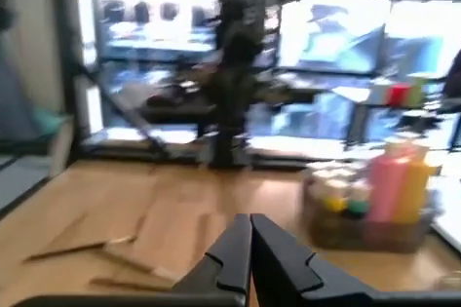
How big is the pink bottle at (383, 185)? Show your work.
Actual size ≈ 13.0 cm
Edges: (375, 221), (395, 138)
Apparent size = sqrt((395 - 375)^2 + (221 - 138)^2) = 85 px
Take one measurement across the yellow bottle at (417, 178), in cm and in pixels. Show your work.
Actual size ≈ 12.2 cm
Edges: (404, 223), (427, 146)
Apparent size = sqrt((427 - 404)^2 + (223 - 146)^2) = 80 px
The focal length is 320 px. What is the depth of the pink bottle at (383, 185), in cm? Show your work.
Depth = focal length * actual size / apparent size = 320 * 13.0 / 85 = 48.9 cm
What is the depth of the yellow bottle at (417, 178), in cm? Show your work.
Depth = focal length * actual size / apparent size = 320 * 12.2 / 80 = 48.8 cm
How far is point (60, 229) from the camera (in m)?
0.492
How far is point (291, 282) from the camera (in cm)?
6.3
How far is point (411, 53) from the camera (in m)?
3.292
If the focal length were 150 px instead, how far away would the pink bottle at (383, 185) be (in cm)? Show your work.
Depth = focal length * actual size / apparent size = 150 * 13.0 / 85 = 22.9 cm
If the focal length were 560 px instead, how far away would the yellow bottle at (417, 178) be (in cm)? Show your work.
Depth = focal length * actual size / apparent size = 560 * 12.2 / 80 = 85.4 cm
